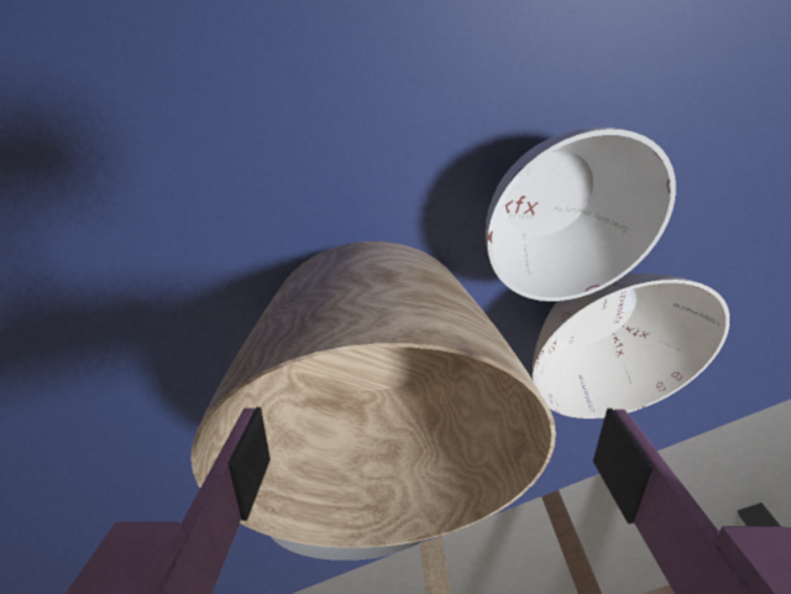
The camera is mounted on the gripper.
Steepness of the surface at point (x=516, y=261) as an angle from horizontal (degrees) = 62
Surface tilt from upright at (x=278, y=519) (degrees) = 5
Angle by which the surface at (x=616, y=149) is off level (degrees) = 61
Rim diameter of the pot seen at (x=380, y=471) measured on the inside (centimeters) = 19
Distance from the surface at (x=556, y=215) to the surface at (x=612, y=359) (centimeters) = 15
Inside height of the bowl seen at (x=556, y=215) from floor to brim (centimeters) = 4
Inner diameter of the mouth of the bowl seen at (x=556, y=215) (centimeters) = 10
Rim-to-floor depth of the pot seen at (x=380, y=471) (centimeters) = 12
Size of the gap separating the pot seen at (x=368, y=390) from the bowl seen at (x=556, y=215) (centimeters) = 2
